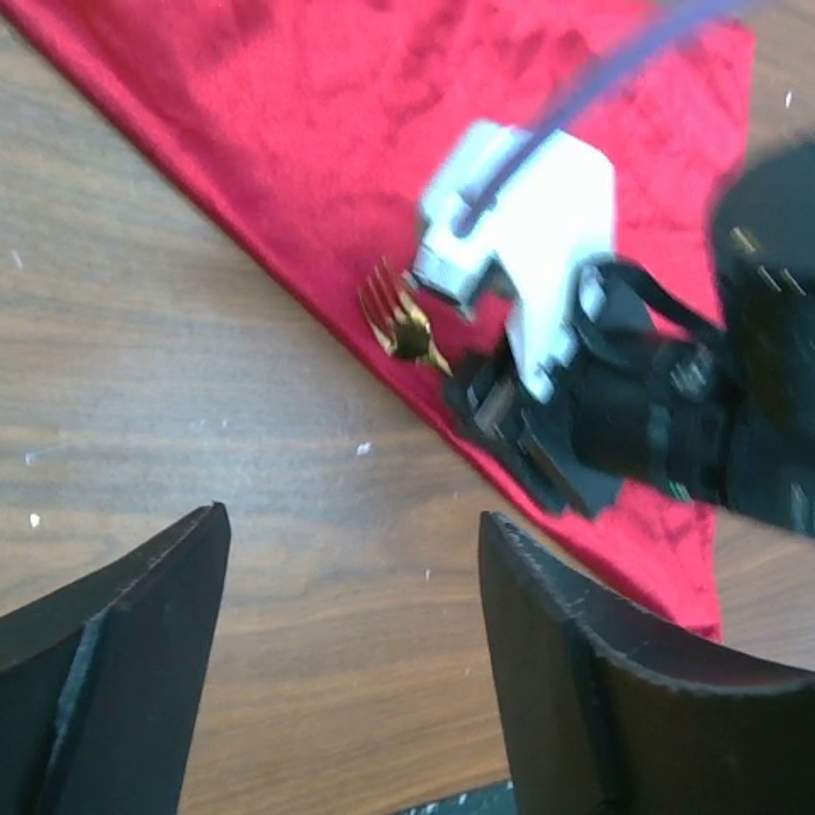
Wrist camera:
(1) Determine whether the gold fork is positioned to the right of the gripper in the frame.
Solution: yes
(2) Determine whether the red cloth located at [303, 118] is positioned to the right of the gripper in the frame.
Solution: no
(3) how far do I still have to push forward to be even with the red cloth
[centimetres]
Solution: 20.7
